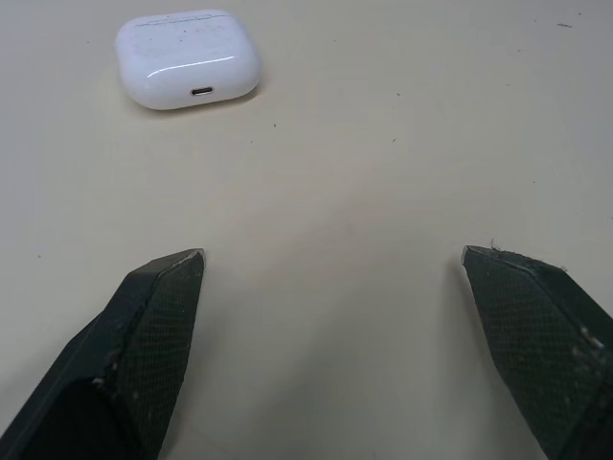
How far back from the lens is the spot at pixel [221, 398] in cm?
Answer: About 8.6 centimeters.
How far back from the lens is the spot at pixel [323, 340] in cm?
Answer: About 9.6 centimeters.
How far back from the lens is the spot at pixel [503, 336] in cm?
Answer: About 8.1 centimeters.
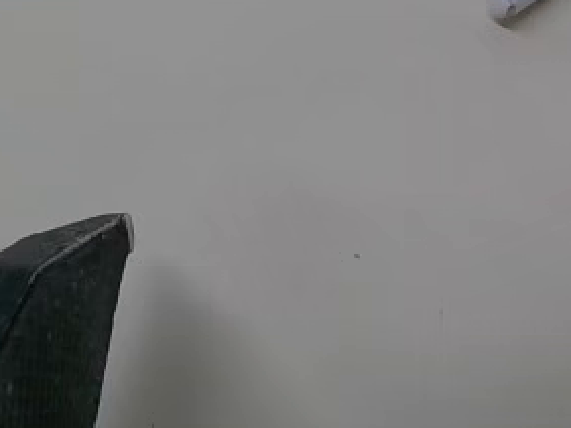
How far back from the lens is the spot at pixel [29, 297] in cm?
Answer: About 7.3 centimeters.
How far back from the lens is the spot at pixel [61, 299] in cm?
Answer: About 8.1 centimeters.
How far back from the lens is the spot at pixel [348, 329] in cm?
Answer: About 10.6 centimeters.
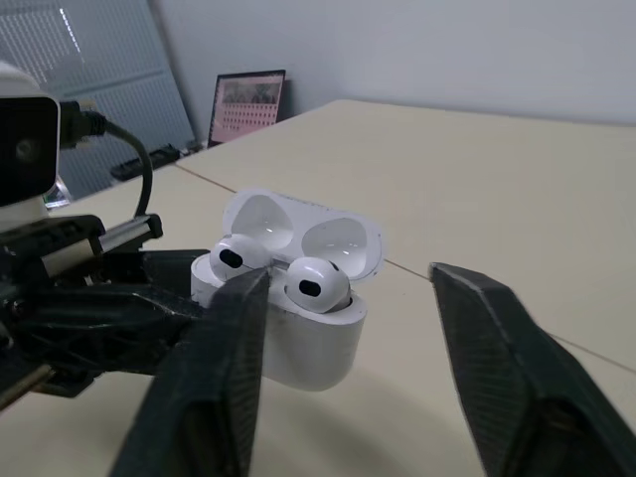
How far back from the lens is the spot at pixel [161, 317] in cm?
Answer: About 10.2 centimeters.
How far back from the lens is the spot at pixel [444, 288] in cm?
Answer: About 9.7 centimeters.
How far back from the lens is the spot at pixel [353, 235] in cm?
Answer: About 11.4 centimeters.
